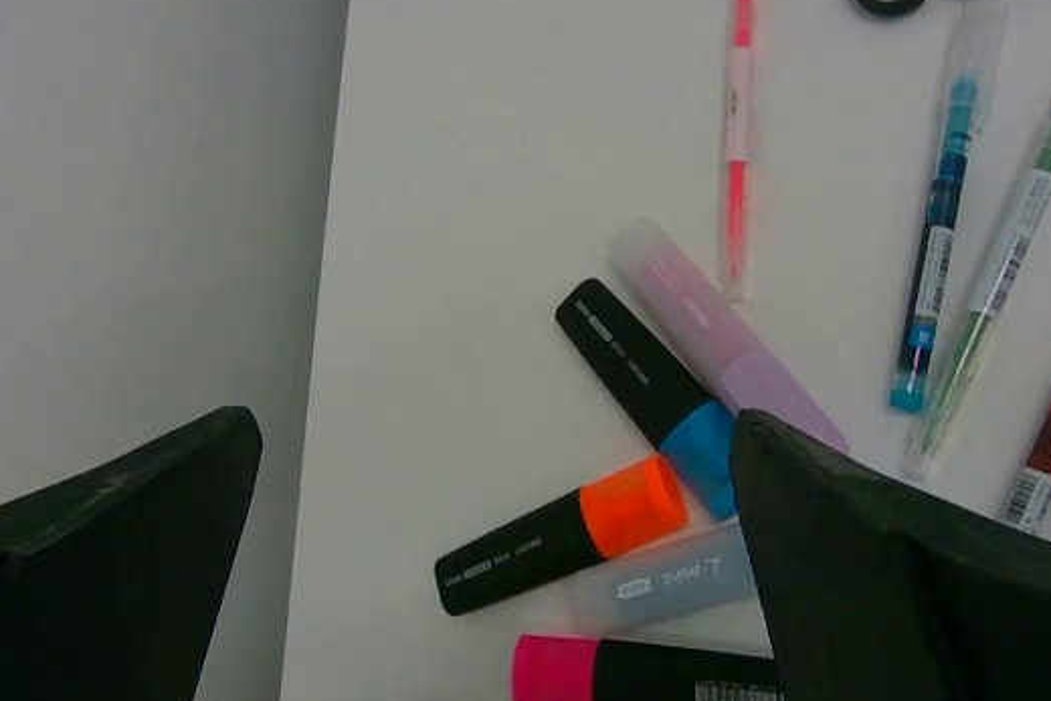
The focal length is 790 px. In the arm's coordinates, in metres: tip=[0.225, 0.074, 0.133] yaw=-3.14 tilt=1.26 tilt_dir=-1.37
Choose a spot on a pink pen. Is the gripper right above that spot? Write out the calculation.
Pink pen: at (742, 23)
Where the gripper would land: (734, 496)
Gap right in the picture ≈ 0.021 m
Gap up in the picture ≈ 0.184 m
Picture right, in the arm's axes = (cos(yaw), sin(yaw)) = (cos(-3.14), sin(-3.14)) = (-1.000, -0.002)
Picture up, in the arm's axes = (-sin(yaw), cos(yaw)) = (0.002, -1.000)
Move = gap right × picture right + gap up × picture up = 0.021 × (-1.000, -0.002) + 0.184 × (0.002, -1.000) = (-0.021, -0.184) m
Target = tip + move = (0.225, 0.074) + (-0.021, -0.184) = (0.204, -0.110) m
Distance to move = √((-0.021)² + (-0.184)²) = 0.185 m
Lined up (within 0.02 m)? 0.185 ≥ 0.02, so no
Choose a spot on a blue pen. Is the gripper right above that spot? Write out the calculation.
Blue pen: at (981, 31)
Where the gripper would land: (734, 496)
Gap right in the picture ≈ 0.099 m
Gap up in the picture ≈ 0.149 m
Picture right, in the arm's axes = (cos(yaw), sin(yaw)) = (cos(-3.14), sin(-3.14)) = (-1.000, -0.002)
Picture up, in the arm's axes = (-sin(yaw), cos(yaw)) = (0.002, -1.000)
Move = gap right × picture right + gap up × picture up = 0.099 × (-1.000, -0.002) + 0.149 × (0.002, -1.000) = (-0.099, -0.149) m
Target = tip + move = (0.225, 0.074) + (-0.099, -0.149) = (0.126, -0.075) m
Distance to move = √((-0.099)² + (-0.149)²) = 0.179 m
Lined up (within 0.02 m)? 0.179 ≥ 0.02, so no
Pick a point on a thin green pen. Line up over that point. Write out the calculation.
Thin green pen: at (1033, 192)
Where the gripper would land: (734, 496)
Gap right in the picture ≈ 0.103 m
Gap up in the picture ≈ 0.086 m
Picture right, in the arm's axes = (cos(yaw), sin(yaw)) = (cos(-3.14), sin(-3.14)) = (-1.000, -0.002)
Picture up, in the arm's axes = (-sin(yaw), cos(yaw)) = (0.002, -1.000)
Move = gap right × picture right + gap up × picture up = 0.103 × (-1.000, -0.002) + 0.086 × (0.002, -1.000) = (-0.103, -0.086) m
Target = tip + move = (0.225, 0.074) + (-0.103, -0.086) = (0.122, -0.012) m
Distance to move = √((-0.103)² + (-0.086)²) = 0.134 m
Lined up before the move (within 0.02 m)? 0.134 ≥ 0.02, so no
